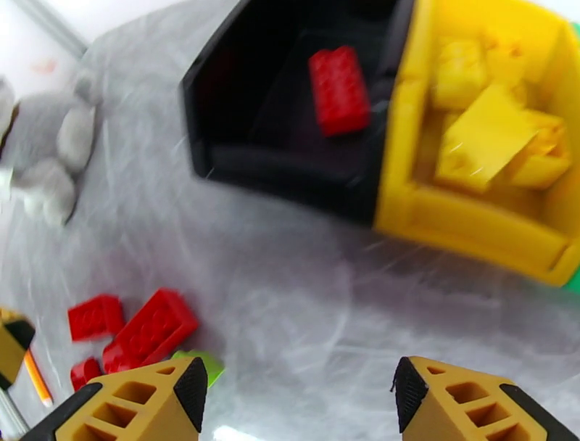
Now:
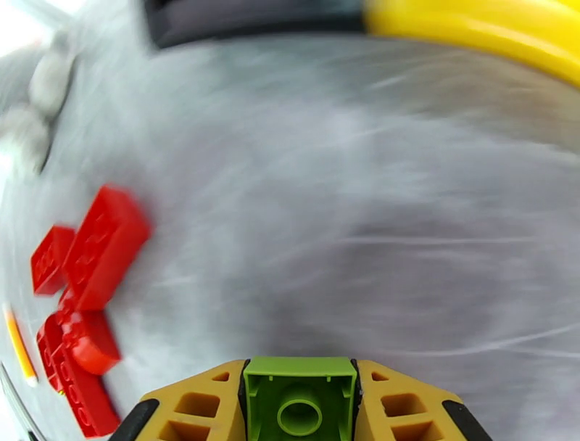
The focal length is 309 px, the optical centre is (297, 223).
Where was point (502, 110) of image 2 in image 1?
[450, 271]
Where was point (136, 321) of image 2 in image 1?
hidden
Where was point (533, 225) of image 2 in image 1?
[454, 346]
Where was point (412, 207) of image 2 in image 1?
[379, 332]
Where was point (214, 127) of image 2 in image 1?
[250, 253]
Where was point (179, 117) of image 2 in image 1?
[219, 234]
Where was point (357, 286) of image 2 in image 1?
[341, 373]
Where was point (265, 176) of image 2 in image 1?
[288, 300]
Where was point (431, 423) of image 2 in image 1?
on the gripper
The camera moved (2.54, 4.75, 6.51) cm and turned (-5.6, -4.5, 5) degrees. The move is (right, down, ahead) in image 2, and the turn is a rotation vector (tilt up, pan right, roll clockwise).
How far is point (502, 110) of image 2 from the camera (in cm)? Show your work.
Match in image 1: (450, 271)
Lens distortion: too large to triangulate
Estimated depth ≈ 9.1 cm
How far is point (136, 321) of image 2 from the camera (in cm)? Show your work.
Match in image 1: hidden, so can't triangulate
Estimated depth ≈ 13.9 cm
